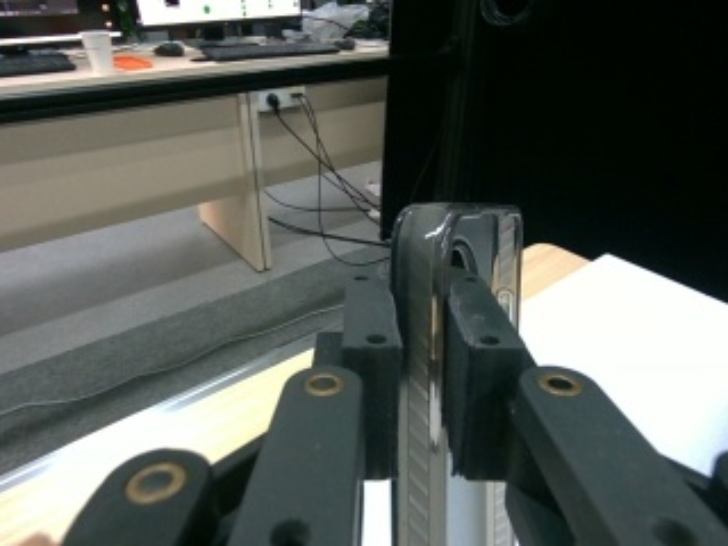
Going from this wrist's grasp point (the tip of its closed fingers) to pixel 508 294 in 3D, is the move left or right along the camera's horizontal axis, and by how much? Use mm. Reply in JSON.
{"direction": "right", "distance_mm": 24}

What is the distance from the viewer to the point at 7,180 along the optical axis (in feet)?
4.204

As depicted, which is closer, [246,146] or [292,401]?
[292,401]

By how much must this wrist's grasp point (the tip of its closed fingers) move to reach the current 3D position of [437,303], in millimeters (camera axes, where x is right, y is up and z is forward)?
(3, 1, -16)

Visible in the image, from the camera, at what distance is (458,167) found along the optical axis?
4.938 ft

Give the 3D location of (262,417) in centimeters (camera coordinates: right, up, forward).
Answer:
(-9.1, -13.1, 44.7)

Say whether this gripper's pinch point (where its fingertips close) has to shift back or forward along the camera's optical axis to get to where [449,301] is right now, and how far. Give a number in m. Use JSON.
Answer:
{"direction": "back", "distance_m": 0.020}

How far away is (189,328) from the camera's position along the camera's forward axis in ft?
5.250

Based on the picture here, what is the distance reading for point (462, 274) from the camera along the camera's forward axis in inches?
4.15

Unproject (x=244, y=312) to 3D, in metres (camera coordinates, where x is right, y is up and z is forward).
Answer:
(-0.403, -0.135, 1.673)

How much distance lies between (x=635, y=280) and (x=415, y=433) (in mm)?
608

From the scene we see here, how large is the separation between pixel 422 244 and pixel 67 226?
1586mm

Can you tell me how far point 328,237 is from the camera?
6.971 feet

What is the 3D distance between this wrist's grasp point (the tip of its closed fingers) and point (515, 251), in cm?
2.9

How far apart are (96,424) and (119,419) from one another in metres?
0.056

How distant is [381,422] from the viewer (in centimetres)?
8.0

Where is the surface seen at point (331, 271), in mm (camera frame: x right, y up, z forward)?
(-125, 4, 1901)

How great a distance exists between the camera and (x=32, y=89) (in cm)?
87.1

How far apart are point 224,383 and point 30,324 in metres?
0.748

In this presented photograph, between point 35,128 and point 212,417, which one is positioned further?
point 35,128

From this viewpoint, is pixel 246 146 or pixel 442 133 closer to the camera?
pixel 442 133

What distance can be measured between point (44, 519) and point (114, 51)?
1557mm

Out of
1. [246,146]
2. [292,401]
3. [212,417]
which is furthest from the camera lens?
[246,146]

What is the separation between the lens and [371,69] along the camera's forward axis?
129.9 centimetres

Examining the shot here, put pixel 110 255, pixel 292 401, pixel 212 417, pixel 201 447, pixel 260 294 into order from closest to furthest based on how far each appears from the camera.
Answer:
pixel 292 401 < pixel 201 447 < pixel 212 417 < pixel 260 294 < pixel 110 255

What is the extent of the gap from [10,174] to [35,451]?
0.708 m

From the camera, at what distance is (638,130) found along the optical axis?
1099mm
